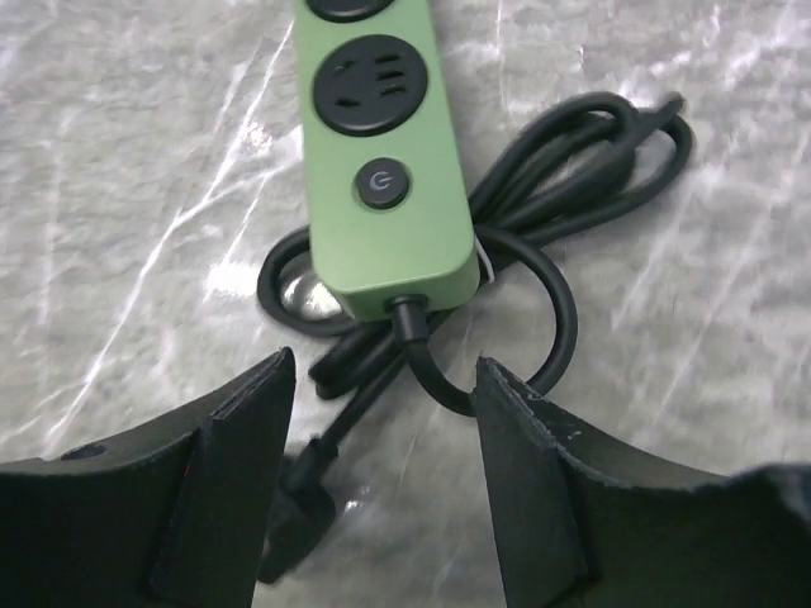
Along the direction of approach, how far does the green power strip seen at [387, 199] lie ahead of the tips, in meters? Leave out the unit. 0.034
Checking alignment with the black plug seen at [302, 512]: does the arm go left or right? left
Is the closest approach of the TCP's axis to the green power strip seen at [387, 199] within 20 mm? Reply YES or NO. NO.
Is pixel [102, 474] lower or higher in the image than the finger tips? Lower.
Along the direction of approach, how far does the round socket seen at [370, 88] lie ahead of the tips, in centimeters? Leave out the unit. 7.0
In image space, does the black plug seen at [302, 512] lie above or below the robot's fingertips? Below.
